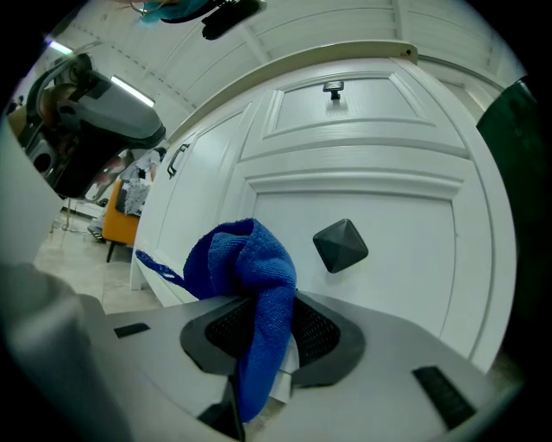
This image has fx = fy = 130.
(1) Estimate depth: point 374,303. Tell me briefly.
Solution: The camera sees point 374,303 at a depth of 0.076 m.
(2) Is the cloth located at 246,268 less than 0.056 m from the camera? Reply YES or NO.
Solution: NO
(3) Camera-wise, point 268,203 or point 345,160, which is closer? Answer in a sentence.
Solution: In this photo, of point 268,203 and point 345,160, the one closer to the camera is point 345,160.
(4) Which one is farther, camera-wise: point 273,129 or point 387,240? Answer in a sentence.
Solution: Of point 273,129 and point 387,240, the one sitting further away is point 273,129.
